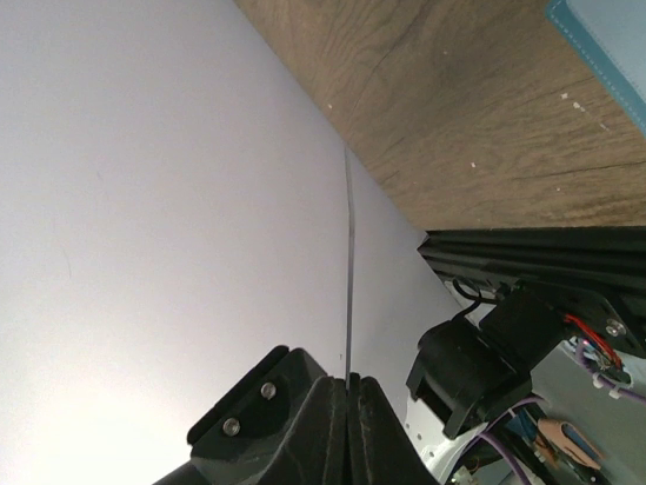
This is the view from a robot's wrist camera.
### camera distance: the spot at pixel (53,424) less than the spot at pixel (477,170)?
No

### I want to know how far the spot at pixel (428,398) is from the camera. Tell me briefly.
Roughly 41.0cm from the viewpoint.

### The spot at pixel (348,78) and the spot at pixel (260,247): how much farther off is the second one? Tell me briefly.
Roughly 22.0cm.

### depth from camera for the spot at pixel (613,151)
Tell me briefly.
23.9cm from the camera.

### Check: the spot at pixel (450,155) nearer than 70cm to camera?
Yes

